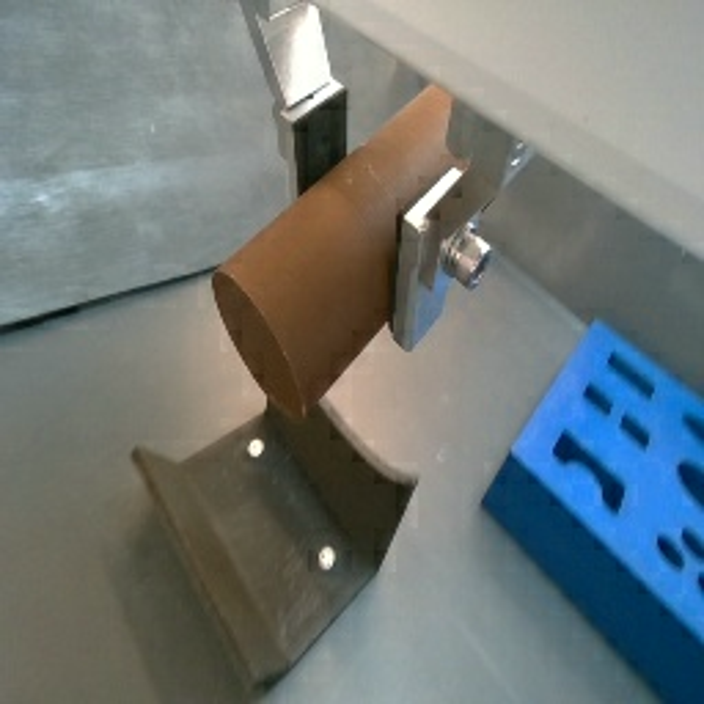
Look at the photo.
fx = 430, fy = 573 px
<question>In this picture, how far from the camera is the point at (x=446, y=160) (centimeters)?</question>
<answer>Around 13.6 centimeters</answer>
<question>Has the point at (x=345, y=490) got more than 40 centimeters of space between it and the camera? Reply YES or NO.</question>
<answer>NO</answer>
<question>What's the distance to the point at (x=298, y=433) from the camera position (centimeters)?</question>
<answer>Around 29.9 centimeters</answer>
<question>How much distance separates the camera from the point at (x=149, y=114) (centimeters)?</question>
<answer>Around 38.6 centimeters</answer>
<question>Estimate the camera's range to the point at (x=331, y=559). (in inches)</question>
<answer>Around 10.3 inches</answer>
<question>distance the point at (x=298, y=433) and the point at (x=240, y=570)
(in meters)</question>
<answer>Around 0.078 meters</answer>
